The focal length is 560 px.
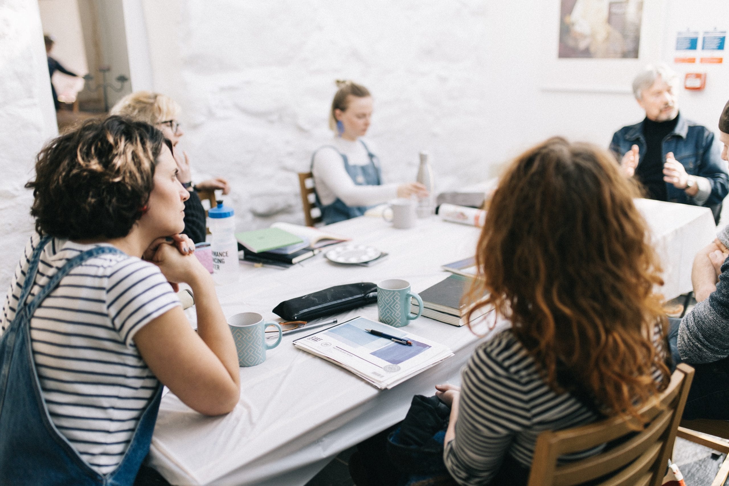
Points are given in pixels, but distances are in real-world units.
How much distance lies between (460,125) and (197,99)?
79.5 inches

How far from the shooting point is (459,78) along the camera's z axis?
3.92m

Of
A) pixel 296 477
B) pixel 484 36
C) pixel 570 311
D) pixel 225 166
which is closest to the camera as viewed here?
pixel 570 311

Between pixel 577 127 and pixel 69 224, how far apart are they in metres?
3.66

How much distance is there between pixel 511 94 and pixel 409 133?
3.16 ft

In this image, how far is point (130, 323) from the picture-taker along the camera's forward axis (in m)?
0.87

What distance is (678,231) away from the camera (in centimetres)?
206

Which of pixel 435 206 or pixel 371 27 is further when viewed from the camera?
pixel 371 27

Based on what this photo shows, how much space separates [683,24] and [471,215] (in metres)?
2.20

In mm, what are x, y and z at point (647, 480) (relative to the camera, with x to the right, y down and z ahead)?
(509, 426, 1008)

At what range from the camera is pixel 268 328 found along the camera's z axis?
4.41 feet

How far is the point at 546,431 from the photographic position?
0.76 meters

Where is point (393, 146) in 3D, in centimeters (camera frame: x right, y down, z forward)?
(19, -64, 371)

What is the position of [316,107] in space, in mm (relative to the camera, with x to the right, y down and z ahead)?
(-271, -767, 3186)

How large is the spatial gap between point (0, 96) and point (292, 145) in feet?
4.88

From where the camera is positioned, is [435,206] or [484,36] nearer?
[435,206]

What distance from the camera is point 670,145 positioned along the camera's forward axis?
9.17 ft

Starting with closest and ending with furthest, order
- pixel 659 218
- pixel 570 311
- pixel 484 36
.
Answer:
pixel 570 311 < pixel 659 218 < pixel 484 36

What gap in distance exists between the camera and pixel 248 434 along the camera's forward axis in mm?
953

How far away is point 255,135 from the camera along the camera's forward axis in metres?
2.96

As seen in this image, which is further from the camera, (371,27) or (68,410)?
(371,27)

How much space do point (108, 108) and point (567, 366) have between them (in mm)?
2472

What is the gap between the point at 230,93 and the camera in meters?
2.83
